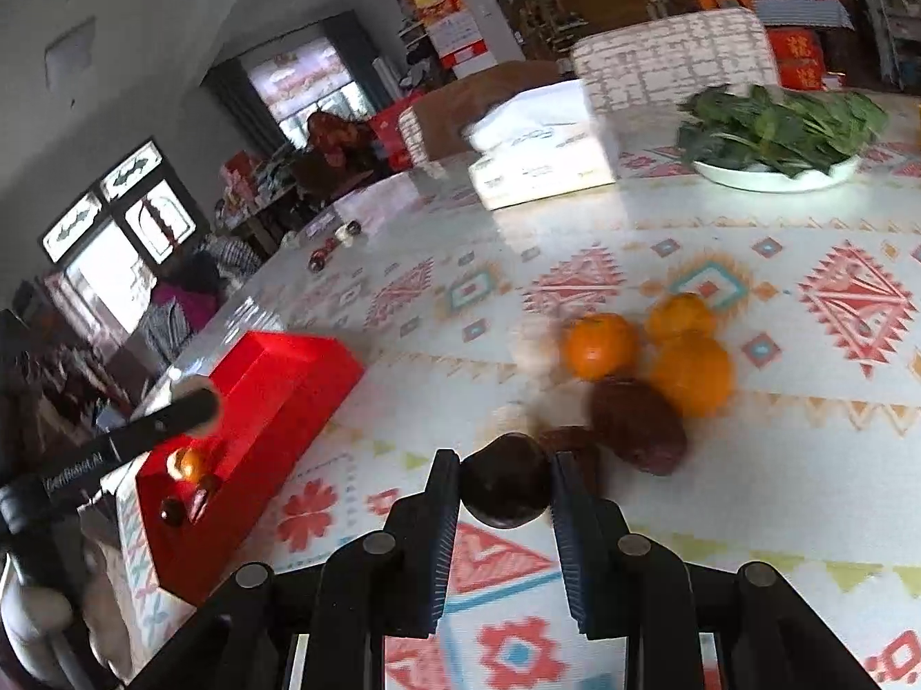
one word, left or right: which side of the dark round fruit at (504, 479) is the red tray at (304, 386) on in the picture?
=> Left.
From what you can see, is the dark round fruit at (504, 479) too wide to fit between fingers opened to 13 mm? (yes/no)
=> Yes.
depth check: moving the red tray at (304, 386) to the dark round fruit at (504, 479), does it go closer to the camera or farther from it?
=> Closer.
